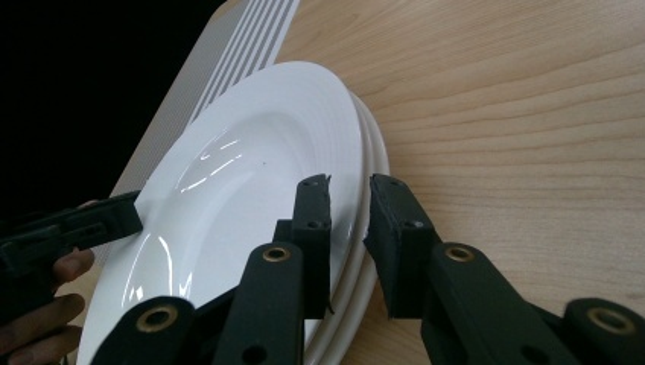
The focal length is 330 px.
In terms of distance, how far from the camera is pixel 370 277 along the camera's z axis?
9.6cm

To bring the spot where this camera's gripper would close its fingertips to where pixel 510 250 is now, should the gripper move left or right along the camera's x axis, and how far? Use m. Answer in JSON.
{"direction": "right", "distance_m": 0.062}

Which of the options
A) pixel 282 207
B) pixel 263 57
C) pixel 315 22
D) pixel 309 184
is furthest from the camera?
pixel 263 57

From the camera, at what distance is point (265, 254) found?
2.71 inches

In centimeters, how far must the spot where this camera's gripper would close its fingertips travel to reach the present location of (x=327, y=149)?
2.7

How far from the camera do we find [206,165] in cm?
23.1

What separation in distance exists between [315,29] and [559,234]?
10.79 inches

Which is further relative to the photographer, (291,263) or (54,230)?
(54,230)

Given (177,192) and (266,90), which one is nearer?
(266,90)

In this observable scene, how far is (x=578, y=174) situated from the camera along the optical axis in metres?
0.12

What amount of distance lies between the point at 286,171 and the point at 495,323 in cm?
14.8

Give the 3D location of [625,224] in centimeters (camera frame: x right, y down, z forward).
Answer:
(9.8, 1.4, 10.5)

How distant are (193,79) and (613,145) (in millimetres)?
506

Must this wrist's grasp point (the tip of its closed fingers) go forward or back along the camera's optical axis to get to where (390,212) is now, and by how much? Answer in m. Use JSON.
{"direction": "back", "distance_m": 0.032}

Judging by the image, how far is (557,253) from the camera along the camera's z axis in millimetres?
113

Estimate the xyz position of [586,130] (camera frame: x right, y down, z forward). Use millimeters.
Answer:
(101, -20, 125)

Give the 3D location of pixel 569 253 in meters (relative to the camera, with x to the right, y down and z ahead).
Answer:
(0.084, 0.024, 0.111)

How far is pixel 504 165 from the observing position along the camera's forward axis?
139 millimetres

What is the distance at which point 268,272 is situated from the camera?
0.06 meters

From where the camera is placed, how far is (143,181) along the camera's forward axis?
428 mm

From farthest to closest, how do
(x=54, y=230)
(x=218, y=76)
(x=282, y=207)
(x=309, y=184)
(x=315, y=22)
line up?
(x=218, y=76) → (x=315, y=22) → (x=54, y=230) → (x=282, y=207) → (x=309, y=184)

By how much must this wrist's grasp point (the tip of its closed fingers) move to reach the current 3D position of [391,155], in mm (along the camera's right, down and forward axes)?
(29, -21, 68)

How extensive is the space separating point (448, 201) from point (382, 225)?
7.7cm

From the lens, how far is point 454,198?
0.15 metres

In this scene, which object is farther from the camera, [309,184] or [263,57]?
[263,57]

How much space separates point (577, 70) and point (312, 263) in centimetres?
14.2

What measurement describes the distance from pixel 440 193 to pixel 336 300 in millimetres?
84
